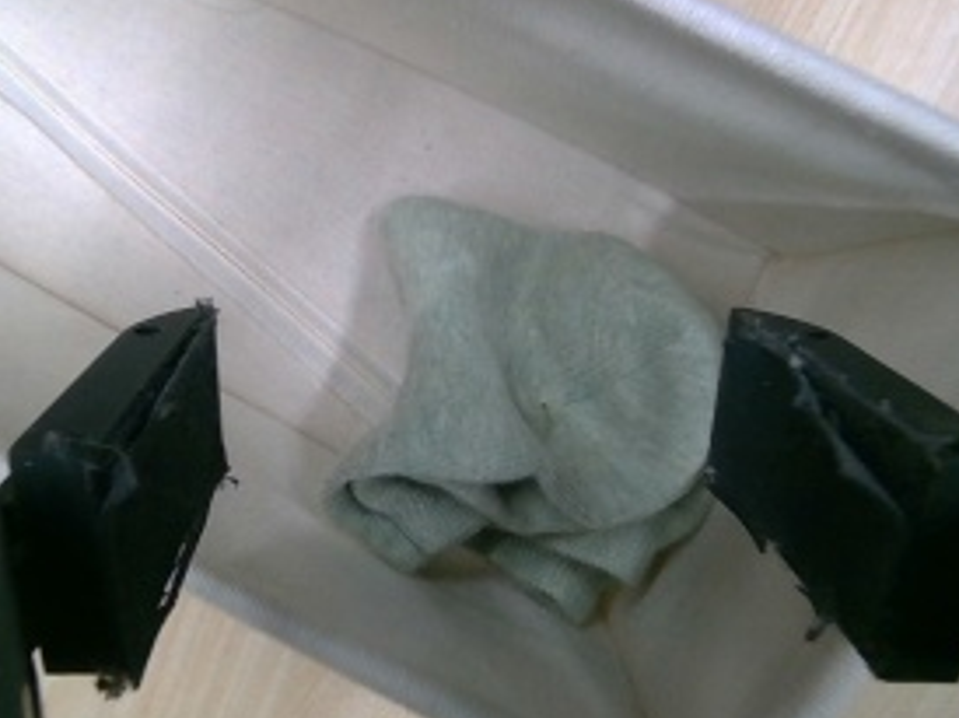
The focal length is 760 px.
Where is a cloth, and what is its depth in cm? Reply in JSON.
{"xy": [530, 464], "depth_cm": 14.3}
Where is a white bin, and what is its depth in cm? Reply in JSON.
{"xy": [29, 127], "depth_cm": 21.1}
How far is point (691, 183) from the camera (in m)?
0.169
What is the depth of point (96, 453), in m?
0.068
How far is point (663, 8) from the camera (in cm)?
9.8
